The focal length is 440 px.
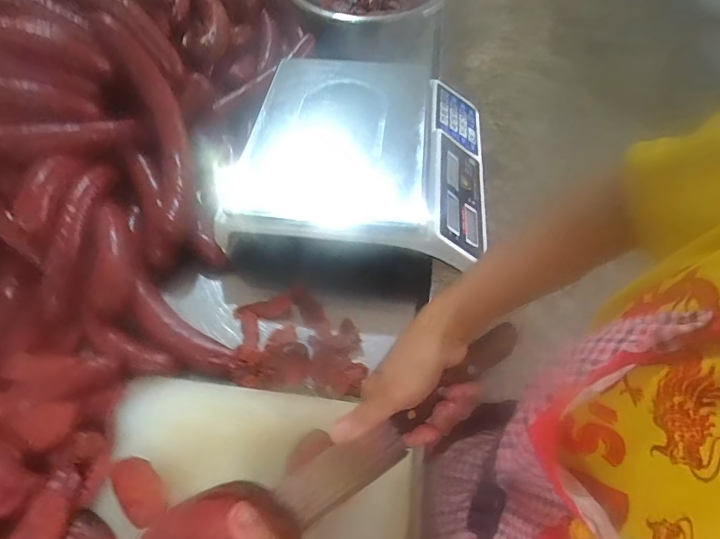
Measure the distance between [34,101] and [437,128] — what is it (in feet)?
1.652

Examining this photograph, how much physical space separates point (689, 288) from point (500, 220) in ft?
5.673

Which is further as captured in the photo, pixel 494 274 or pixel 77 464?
pixel 77 464

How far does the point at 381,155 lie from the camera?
0.591 meters

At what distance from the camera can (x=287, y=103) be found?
59.5 centimetres

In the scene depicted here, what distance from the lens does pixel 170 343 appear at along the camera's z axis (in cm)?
46.9

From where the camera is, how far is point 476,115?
0.720m

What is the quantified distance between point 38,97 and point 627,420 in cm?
65.6

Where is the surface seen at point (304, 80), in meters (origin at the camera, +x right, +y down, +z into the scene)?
(-0.080, -0.273, 0.630)

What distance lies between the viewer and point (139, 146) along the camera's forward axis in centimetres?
57.1

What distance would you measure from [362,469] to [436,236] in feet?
0.858

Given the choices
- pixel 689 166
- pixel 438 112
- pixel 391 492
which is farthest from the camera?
pixel 438 112

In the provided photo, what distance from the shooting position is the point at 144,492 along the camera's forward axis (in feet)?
1.238

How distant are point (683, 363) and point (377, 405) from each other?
0.613 feet

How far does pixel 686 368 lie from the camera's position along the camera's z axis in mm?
194

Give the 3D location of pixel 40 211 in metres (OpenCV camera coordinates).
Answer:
(-0.348, -0.063, 0.475)

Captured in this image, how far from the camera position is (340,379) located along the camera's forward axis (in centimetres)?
47.0

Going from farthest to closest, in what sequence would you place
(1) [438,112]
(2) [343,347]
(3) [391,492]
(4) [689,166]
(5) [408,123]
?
(1) [438,112] → (5) [408,123] → (2) [343,347] → (3) [391,492] → (4) [689,166]

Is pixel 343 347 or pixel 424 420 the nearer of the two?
pixel 424 420

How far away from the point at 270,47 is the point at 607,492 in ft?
2.611

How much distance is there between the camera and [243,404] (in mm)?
433

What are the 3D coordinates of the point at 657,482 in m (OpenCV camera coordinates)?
(0.135, 0.097, 0.198)

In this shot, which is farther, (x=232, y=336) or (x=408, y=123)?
(x=408, y=123)
